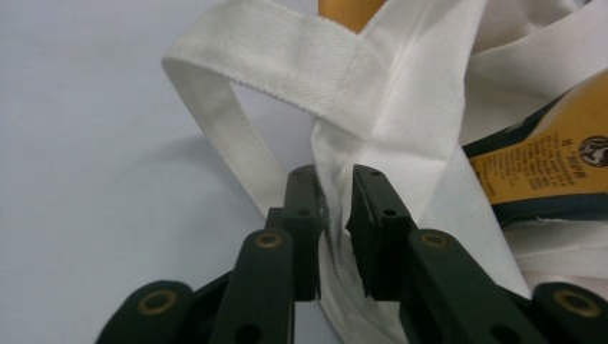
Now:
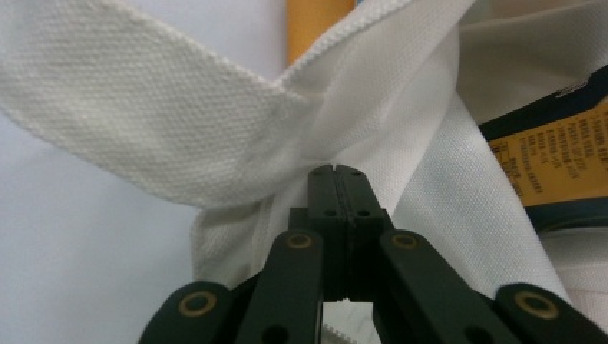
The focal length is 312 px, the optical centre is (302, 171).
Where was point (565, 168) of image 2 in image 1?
[507, 179]
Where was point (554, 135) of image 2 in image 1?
[502, 157]
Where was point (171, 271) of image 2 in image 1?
[234, 241]
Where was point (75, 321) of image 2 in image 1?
[172, 269]
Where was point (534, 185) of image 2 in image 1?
[490, 190]
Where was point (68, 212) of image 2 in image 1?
[167, 196]
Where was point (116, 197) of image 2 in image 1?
[199, 187]
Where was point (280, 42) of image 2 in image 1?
hidden
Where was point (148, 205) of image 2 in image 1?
[219, 194]
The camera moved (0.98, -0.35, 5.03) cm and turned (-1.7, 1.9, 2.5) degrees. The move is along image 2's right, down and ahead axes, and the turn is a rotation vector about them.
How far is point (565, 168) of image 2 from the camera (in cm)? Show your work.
Same point in image 1: (507, 179)
Lens distortion: small
Without the rotation = (507, 179) rotated by (1.7, -1.9, -2.5) degrees = (492, 161)
Disparity in x = 492 - 565 = -73 px
Pixels from centre = 492 - 302 = 190 px
Depth = (focal length * move right - pixels from centre * move ahead) / disparity = (312 * 0.98 - 190 * 5.03) / (-73) = (305.76 - 955.7) / (-73) = -649.94 / (-73) = 8.9 cm
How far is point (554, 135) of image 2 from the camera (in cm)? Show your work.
Same point in image 1: (502, 157)
Lens distortion: small
Without the rotation = (502, 157) rotated by (1.7, -1.9, -2.5) degrees = (487, 140)
Disparity in x = 487 - 554 = -67 px
Pixels from centre = 487 - 302 = 185 px
Depth = (focal length * move right - pixels from centre * move ahead) / disparity = (312 * 0.98 - 185 * 5.03) / (-67) = (305.76 - 930.55) / (-67) = -624.79 / (-67) = 9.3 cm
